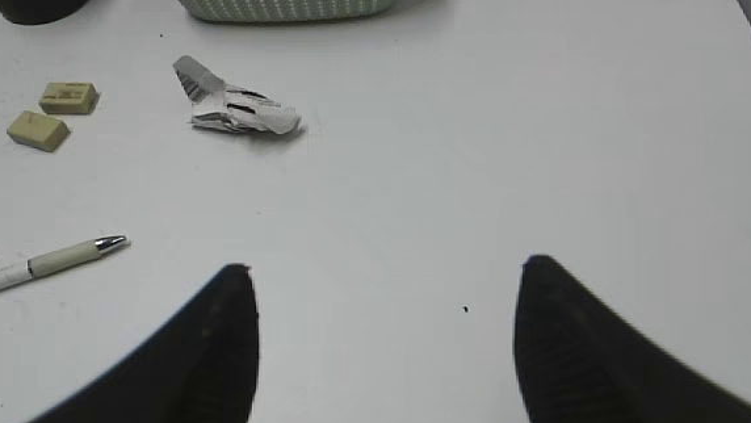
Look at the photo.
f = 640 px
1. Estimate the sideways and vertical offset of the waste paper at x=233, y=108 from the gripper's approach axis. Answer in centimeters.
9.8 cm left, then 6.7 cm down
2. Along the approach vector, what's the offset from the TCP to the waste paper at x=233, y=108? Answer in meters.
approx. 0.316 m
